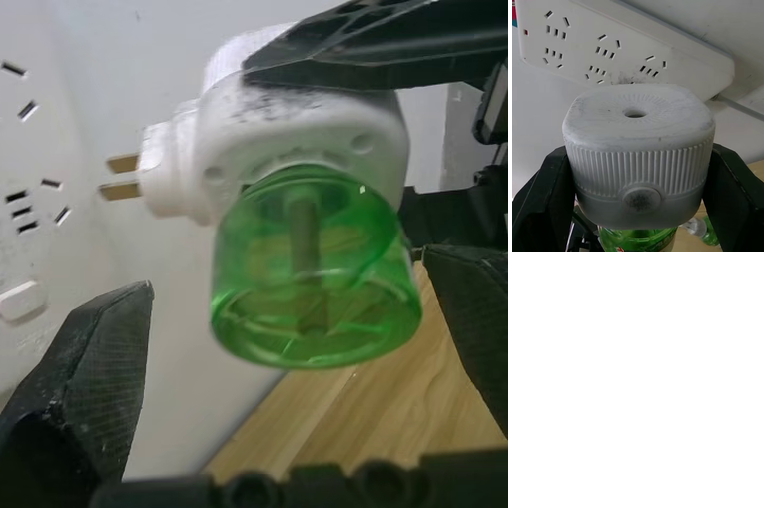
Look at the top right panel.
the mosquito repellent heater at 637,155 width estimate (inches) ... 2.0
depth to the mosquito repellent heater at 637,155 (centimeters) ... 6.4
